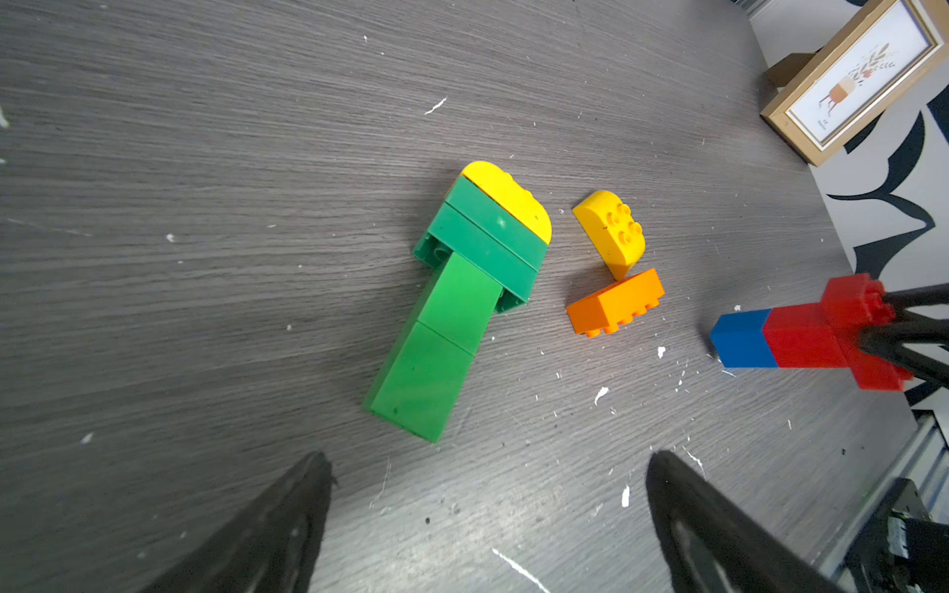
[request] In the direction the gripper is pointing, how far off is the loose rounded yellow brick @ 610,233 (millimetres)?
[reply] 167 millimetres ahead.
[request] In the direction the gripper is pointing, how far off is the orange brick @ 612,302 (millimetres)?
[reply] 115 millimetres ahead.
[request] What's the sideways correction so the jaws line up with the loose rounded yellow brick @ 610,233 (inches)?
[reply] Probably 3.6 inches right.
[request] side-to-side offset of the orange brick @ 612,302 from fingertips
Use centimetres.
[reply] Looks like 7.9 centimetres right.
